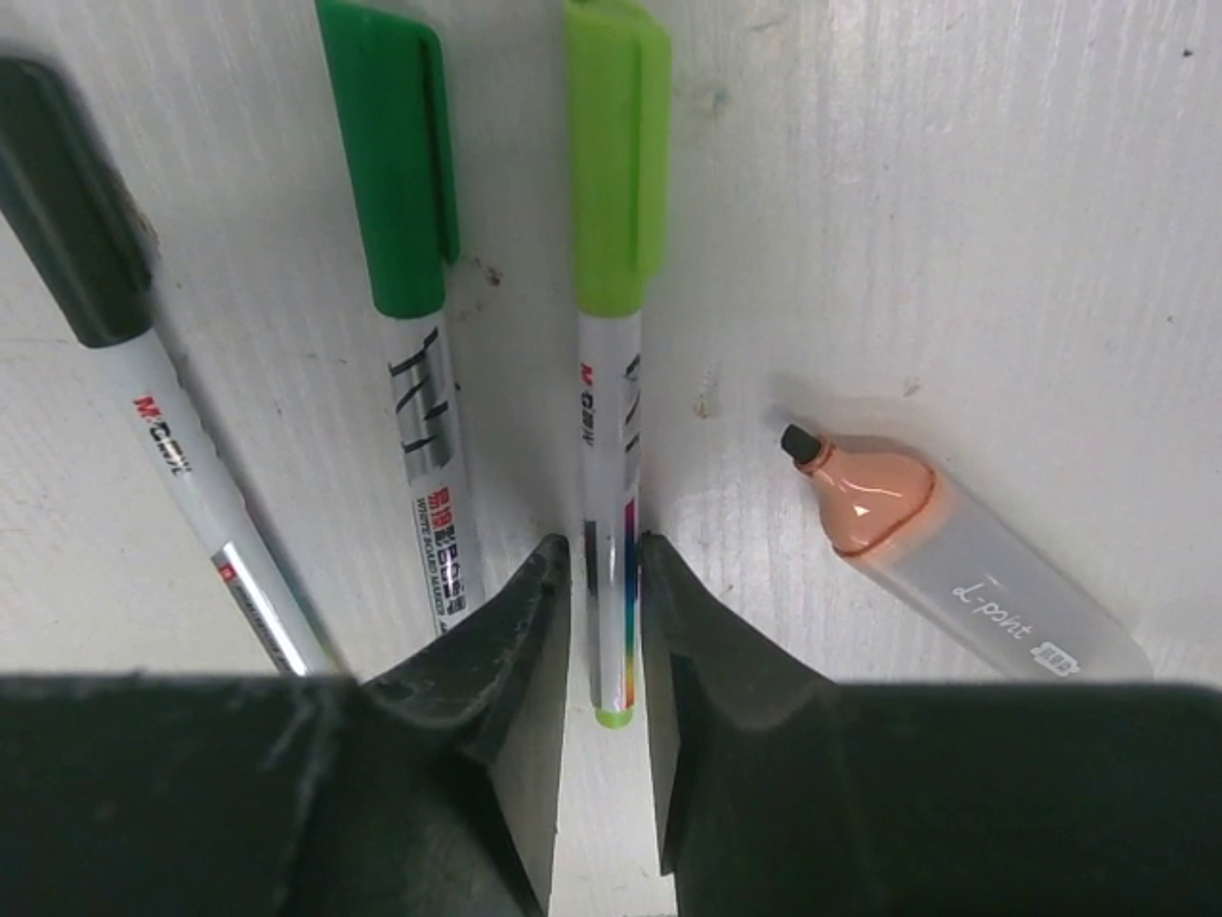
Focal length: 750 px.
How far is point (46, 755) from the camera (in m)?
0.03
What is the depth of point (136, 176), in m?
0.11
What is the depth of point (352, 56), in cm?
9.4
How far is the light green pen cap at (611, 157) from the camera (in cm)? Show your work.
Real size ≈ 1.3 cm
Endpoints: (570, 159), (668, 155)
Size in pixels = √((668 − 570)² + (159 − 155)²) = 98 px
Depth = focal length × real size / size in pixels = 750 × 1.3 / 98 = 9.9 cm
